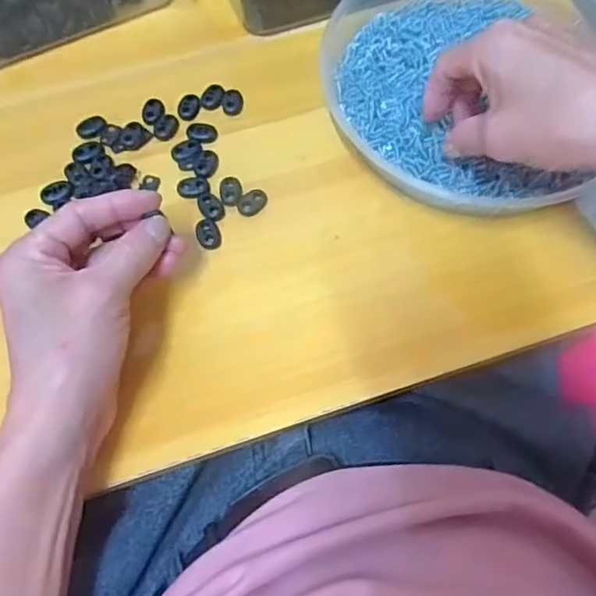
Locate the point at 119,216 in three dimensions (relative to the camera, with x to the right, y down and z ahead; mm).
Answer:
(-99, -45, 331)

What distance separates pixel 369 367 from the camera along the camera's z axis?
1.225ft

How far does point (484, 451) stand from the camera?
365 mm

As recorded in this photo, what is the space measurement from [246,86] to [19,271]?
0.237 meters

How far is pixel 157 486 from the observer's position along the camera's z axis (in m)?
0.350

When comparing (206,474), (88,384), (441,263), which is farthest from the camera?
(441,263)

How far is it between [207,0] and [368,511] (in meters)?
0.419

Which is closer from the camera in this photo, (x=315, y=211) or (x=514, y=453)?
(x=514, y=453)

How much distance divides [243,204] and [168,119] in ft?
0.307

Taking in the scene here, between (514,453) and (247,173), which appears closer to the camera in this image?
(514,453)

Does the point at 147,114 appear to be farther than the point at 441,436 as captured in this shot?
Yes

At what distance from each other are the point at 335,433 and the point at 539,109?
8.27 inches

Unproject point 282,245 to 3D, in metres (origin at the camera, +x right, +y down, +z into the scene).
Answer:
(-0.011, -0.036, 0.402)

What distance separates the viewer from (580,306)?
0.387 m

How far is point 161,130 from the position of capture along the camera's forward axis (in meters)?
0.433

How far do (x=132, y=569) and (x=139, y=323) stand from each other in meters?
0.141

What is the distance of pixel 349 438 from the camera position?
0.357 m

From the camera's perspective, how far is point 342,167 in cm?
42.3

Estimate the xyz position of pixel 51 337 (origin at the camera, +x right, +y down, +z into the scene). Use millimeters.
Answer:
(-117, 19, 282)

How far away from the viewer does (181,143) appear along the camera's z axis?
0.431m

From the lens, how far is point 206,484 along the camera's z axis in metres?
0.354

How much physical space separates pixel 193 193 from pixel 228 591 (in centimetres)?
25.2

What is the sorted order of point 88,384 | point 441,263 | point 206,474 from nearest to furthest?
point 88,384
point 206,474
point 441,263
